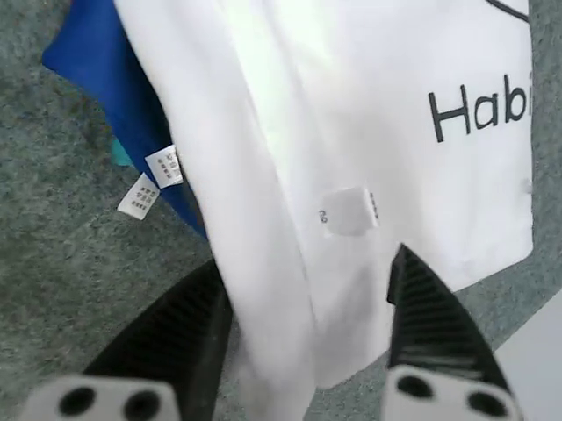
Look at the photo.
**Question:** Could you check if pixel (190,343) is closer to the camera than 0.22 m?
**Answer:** yes

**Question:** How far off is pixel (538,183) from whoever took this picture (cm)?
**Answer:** Looks like 36 cm.

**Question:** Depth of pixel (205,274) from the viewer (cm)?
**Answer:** Around 12 cm.

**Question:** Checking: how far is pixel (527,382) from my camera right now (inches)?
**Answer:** 16 in.

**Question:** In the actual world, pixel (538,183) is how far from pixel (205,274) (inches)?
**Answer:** Around 14 in.

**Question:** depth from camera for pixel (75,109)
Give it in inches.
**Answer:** About 8 in.

